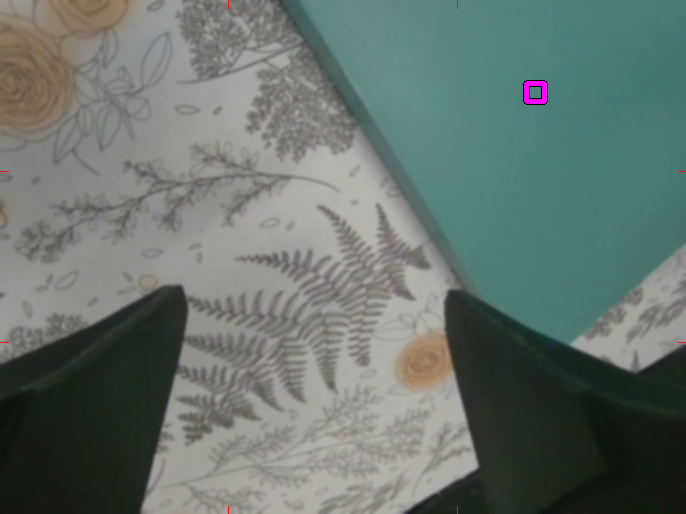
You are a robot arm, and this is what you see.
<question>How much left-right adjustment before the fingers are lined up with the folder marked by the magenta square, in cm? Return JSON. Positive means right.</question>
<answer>{"right_cm": 9.6}</answer>
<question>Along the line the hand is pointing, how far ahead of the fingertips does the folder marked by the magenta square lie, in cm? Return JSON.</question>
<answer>{"answer_cm": 11.0}</answer>
